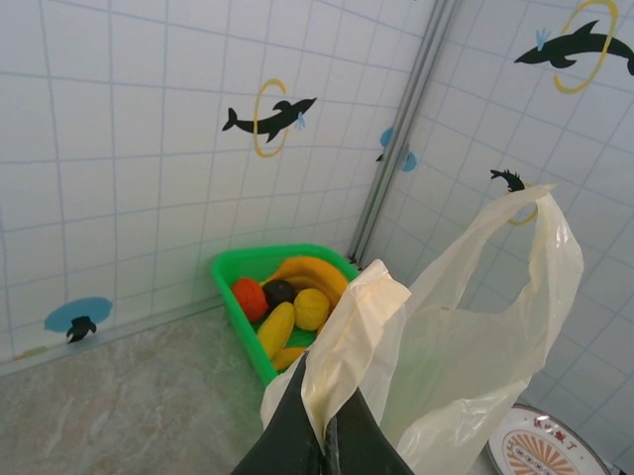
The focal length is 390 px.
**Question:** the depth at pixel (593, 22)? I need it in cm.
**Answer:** About 60.2 centimetres from the camera.

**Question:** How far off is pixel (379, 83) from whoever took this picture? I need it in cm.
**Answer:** Looks like 75.3 centimetres.

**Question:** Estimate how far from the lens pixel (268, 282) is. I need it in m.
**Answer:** Depth: 0.716 metres.

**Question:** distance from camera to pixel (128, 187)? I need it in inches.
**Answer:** I'd estimate 20.8 inches.

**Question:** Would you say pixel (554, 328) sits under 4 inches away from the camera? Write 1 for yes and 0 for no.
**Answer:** 0

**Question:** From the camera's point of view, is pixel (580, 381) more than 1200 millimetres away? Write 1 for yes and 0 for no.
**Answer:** 0

